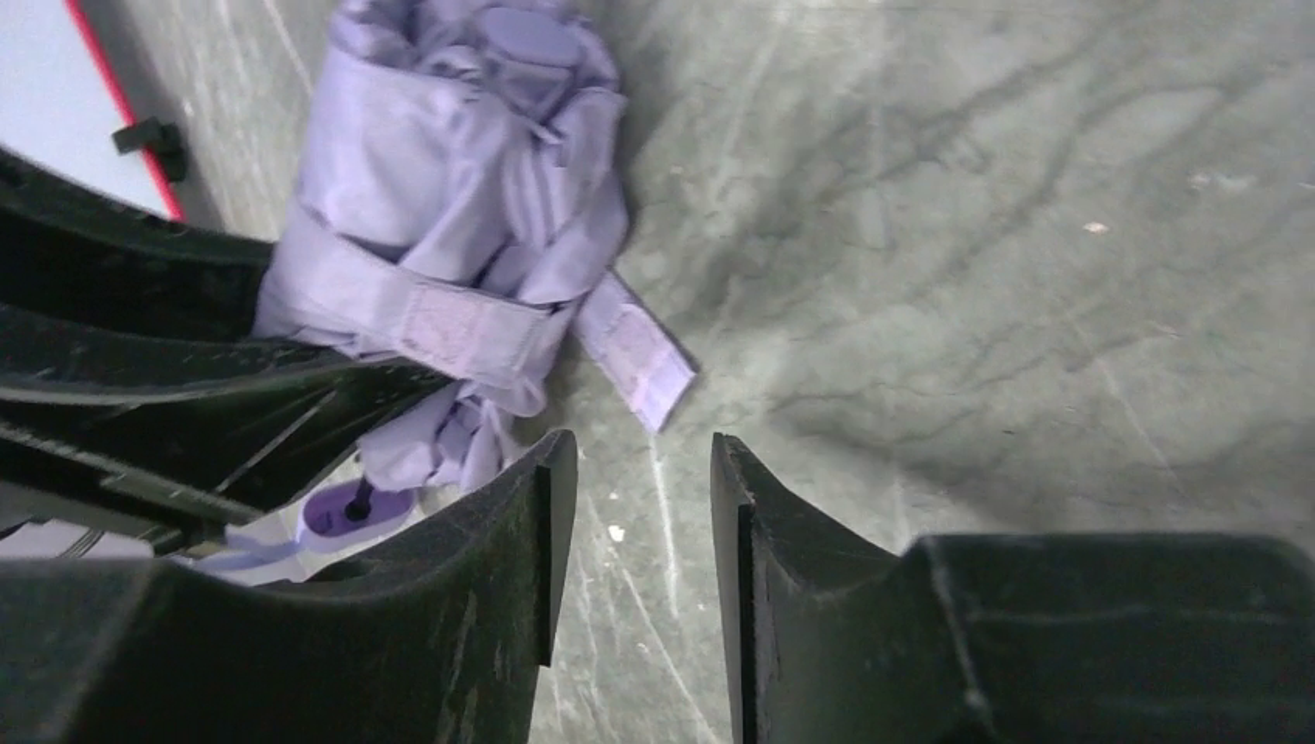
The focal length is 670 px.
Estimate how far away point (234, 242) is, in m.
0.194
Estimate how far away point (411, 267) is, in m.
0.154
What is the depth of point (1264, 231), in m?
0.086
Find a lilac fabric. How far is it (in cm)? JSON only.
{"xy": [450, 244], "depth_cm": 15.1}
